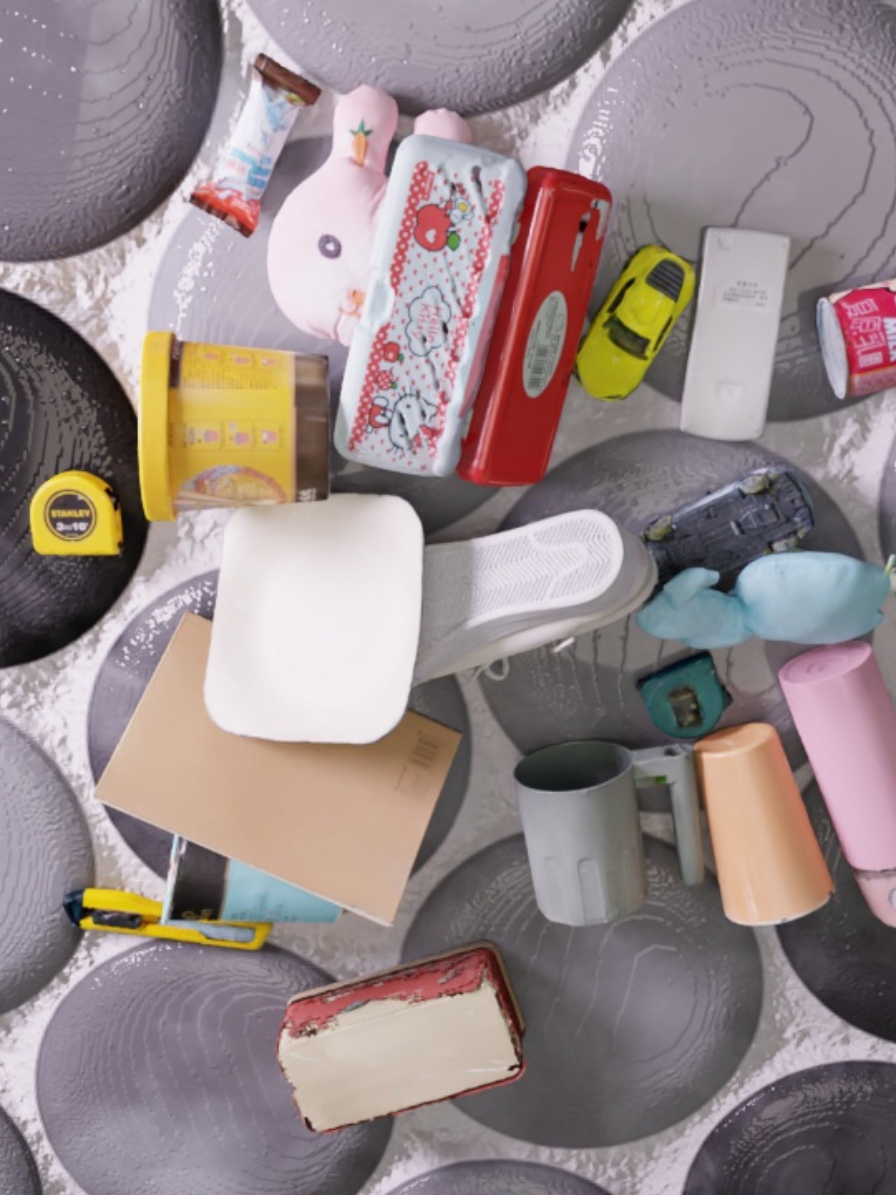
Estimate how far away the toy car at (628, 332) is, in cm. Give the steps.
Opposite edges: (675, 253), (589, 394)
Real size parallel to the image plane ≈ 10.6 cm
Size in pixels = √((675 - 589)² + (394 - 253)²) = 165 px
Focal length ≈ 1520 px
Depth = focal length · real size / size in pixels = 1520 · 10.6 / 165 = 97.6 cm
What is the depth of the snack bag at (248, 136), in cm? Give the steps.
Opposite edges: (290, 71), (219, 219)
Real size parallel to the image plane ≈ 10.3 cm
Size in pixels = √((290 - 219)² + (219 - 71)²) = 164 px
Depth = focal length · real size / size in pixels = 1520 · 10.3 / 164 = 95.5 cm
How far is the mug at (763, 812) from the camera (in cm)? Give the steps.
Opposite edges: (735, 726), (785, 922)
Real size parallel to the image plane ≈ 13.9 cm
Size in pixels = √((785 - 735)² + (922 - 726)²) = 202 px
Depth = focal length · real size / size in pixels = 1520 · 13.9 / 202 = 104.6 cm
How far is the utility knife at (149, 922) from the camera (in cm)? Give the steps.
Opposite edges: (63, 905), (270, 931)
Real size parallel to the image plane ≈ 15.1 cm
Size in pixels = √((270 - 63)² + (931 - 905)²) = 209 px
Depth = focal length · real size / size in pixels = 1520 · 15.1 / 209 = 109.8 cm
